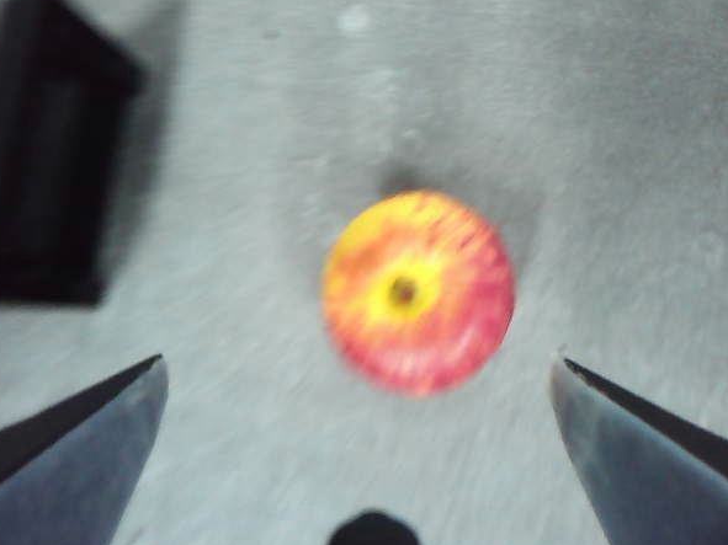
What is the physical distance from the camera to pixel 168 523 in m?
0.26

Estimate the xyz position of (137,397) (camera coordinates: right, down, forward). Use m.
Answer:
(-0.045, 0.025, 0.110)

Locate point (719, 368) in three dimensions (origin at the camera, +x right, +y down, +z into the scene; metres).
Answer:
(0.153, 0.041, 0.241)

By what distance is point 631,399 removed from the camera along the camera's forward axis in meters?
0.11

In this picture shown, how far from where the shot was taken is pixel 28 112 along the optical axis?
0.20 meters

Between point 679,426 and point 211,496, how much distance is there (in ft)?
0.71

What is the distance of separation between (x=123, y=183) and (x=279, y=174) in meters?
0.08

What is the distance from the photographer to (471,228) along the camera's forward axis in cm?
19.3

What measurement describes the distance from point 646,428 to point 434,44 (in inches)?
8.49

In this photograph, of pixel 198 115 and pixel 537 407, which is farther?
pixel 198 115

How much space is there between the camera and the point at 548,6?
10.26 inches

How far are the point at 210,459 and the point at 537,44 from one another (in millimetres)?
246

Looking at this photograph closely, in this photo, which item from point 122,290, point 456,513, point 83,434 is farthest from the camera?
point 122,290

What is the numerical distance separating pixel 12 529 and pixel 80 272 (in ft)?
0.62

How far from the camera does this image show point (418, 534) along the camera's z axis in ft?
0.81

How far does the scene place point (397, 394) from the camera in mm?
254

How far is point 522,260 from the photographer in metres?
0.25

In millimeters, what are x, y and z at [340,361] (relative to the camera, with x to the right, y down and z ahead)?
(-11, 41, 257)

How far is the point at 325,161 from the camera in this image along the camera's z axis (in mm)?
264

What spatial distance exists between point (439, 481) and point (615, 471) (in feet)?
0.50

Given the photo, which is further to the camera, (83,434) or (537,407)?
(537,407)

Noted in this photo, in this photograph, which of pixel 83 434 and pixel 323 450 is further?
pixel 323 450

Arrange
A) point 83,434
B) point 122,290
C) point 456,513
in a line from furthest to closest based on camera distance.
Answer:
point 122,290
point 456,513
point 83,434
